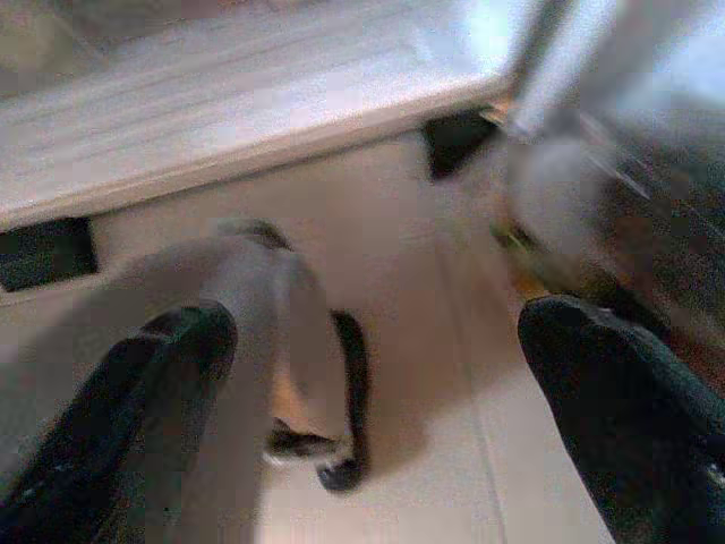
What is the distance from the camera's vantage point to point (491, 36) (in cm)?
43.1

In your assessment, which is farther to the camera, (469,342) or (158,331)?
(469,342)

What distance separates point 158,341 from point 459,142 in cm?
49.3

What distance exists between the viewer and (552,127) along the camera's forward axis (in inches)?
12.52

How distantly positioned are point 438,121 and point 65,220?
459 mm

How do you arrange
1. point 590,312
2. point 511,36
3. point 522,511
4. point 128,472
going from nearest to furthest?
1. point 128,472
2. point 590,312
3. point 511,36
4. point 522,511

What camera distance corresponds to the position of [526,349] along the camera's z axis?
0.334 feet

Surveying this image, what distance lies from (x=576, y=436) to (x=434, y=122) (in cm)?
47.6

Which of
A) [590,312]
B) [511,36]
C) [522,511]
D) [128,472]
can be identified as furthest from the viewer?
[522,511]

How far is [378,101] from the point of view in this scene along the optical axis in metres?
0.457

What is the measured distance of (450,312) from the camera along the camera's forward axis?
0.540 metres

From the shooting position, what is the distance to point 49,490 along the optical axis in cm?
5.4

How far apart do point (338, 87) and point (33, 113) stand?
0.330 metres

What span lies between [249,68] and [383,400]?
39.4cm

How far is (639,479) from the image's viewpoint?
6.8 centimetres

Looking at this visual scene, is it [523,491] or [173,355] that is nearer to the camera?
[173,355]

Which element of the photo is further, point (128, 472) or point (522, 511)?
point (522, 511)

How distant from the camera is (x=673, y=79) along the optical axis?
0.783ft

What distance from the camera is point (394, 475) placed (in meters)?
0.544

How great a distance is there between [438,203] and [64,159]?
41.5 centimetres

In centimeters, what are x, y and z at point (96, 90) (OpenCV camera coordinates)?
(-28.0, -18.6, 48.1)

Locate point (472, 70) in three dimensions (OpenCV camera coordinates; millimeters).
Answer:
(108, -193, 450)

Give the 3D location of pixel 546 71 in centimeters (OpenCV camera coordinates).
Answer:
(12.6, -13.4, 31.4)
